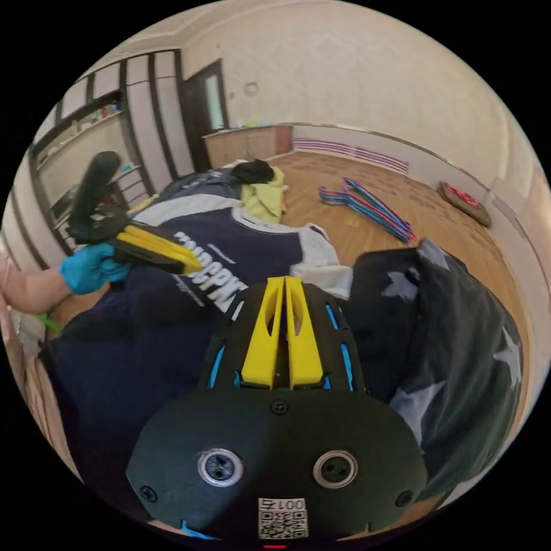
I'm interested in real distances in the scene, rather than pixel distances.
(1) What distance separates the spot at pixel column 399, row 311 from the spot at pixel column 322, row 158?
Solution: 158.5cm
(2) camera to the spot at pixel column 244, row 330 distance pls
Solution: 7.7cm
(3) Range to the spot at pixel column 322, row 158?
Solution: 119.9cm
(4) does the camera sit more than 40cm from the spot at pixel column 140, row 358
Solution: nope
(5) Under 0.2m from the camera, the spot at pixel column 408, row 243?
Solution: nope
